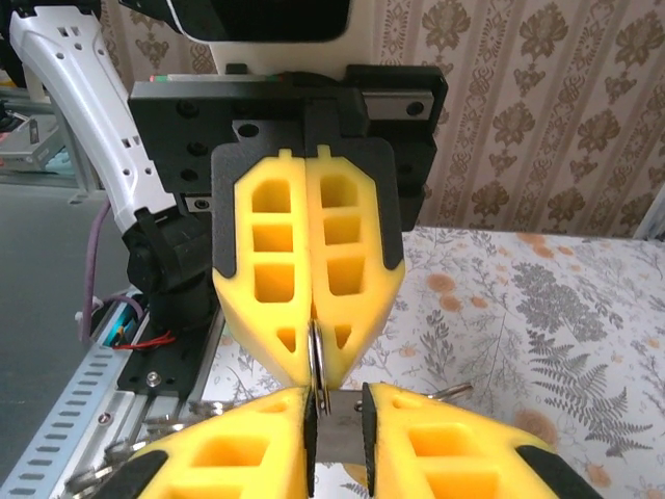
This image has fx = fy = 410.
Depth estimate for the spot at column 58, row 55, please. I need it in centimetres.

Around 34.3 cm.

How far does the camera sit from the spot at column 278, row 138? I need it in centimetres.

Around 12.0 cm.

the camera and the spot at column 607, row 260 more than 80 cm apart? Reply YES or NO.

NO.

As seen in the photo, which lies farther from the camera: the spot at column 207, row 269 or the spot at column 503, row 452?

The spot at column 207, row 269.

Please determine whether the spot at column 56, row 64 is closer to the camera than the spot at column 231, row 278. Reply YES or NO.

NO.

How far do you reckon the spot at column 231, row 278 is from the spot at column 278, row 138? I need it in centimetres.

Around 4.4 cm.

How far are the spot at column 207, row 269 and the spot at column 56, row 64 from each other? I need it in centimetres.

Around 22.1 cm.

